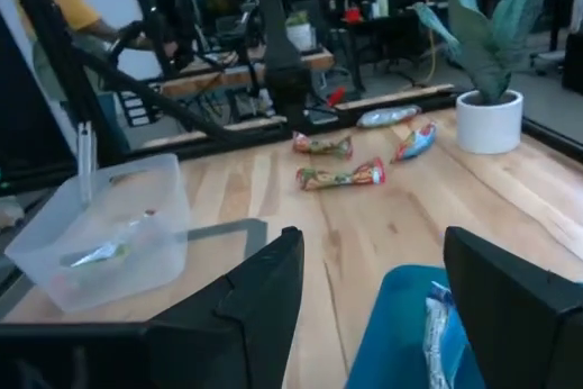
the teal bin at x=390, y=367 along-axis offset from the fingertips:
9.7 centimeters
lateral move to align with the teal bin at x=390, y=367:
right: 2.0 centimeters
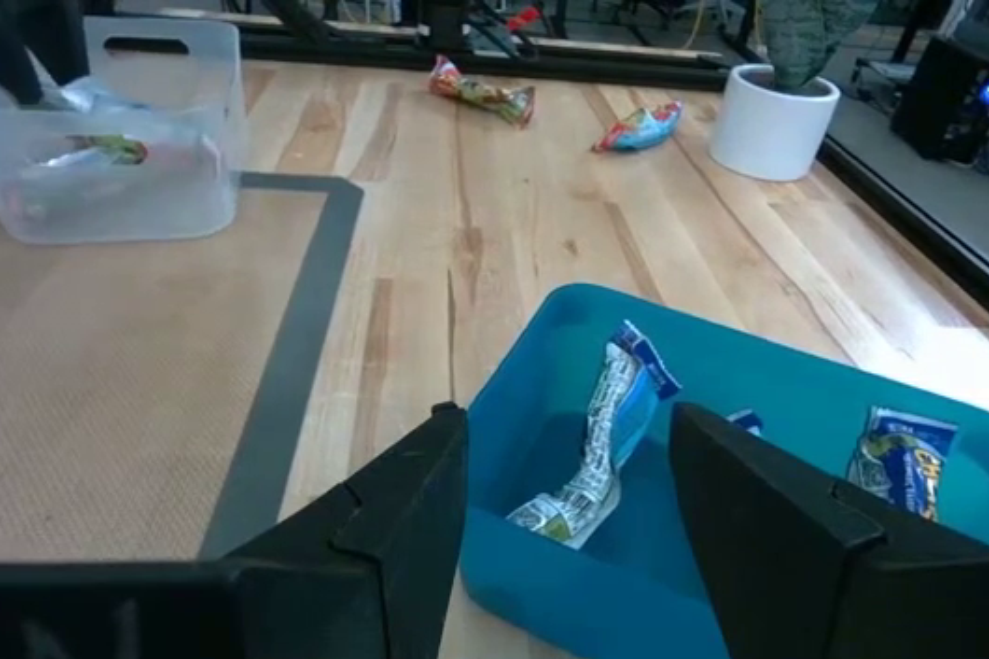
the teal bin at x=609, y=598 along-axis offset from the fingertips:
4.1 centimeters
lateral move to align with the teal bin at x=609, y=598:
right: 1.4 centimeters
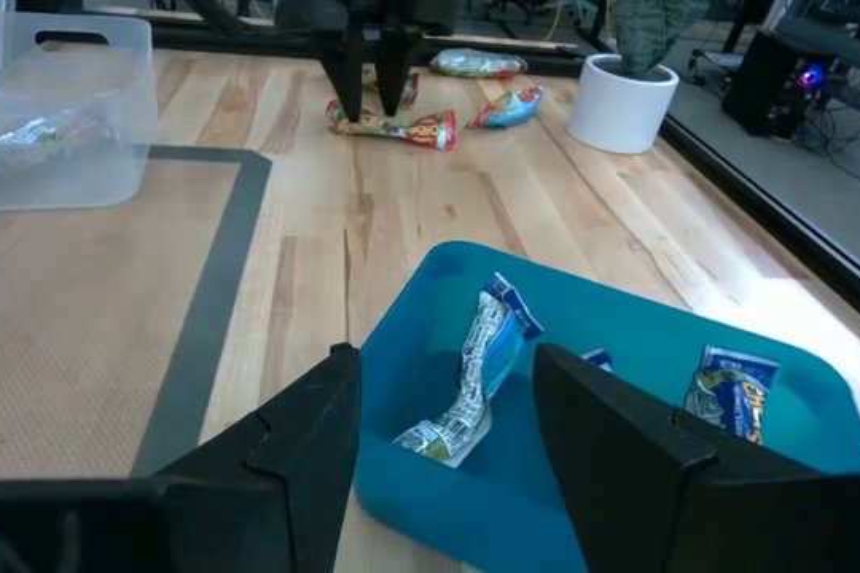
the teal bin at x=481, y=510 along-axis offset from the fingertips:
4.1 centimeters
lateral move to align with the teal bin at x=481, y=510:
right: 1.4 centimeters
